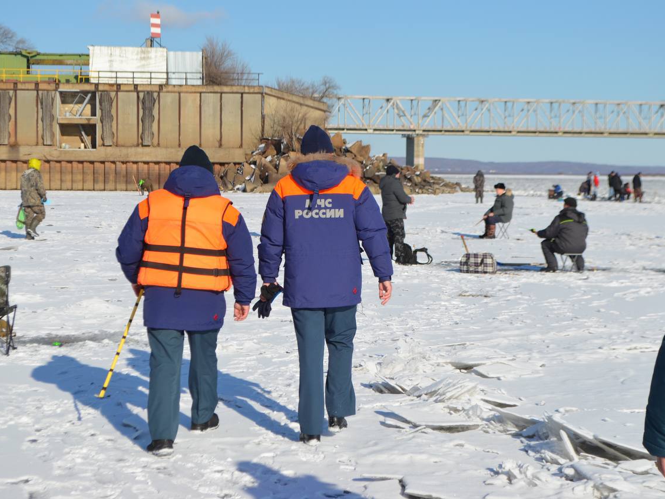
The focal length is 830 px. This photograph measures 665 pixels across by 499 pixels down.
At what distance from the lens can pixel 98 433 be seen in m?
4.97

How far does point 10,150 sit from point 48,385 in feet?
129

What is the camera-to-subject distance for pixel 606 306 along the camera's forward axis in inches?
385

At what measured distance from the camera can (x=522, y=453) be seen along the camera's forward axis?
454 cm

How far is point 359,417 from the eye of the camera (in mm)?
5394

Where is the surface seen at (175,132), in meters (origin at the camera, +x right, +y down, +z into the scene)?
(-8.02, -5.98, 42.20)

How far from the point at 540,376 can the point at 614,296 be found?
4633mm

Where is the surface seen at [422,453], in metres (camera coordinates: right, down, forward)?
(0.50, 1.13, 4.56)

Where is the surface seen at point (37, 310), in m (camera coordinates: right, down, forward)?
(-3.25, 0.67, 9.14)

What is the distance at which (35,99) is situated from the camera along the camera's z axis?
4240 cm

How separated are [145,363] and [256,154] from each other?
34.4 meters

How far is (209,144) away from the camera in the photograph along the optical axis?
4229cm

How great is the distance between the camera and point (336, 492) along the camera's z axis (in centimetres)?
402

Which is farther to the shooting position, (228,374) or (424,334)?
(424,334)

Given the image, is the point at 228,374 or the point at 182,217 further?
the point at 228,374

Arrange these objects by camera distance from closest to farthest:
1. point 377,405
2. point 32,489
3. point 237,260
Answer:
point 32,489
point 237,260
point 377,405

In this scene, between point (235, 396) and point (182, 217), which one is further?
point (235, 396)

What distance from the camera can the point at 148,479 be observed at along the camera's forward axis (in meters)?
4.17

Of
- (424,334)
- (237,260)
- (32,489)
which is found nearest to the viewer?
(32,489)

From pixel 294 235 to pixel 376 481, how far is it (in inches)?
57.8

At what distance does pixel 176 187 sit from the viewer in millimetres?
4614

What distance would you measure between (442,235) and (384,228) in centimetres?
1491

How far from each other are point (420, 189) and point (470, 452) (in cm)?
4164
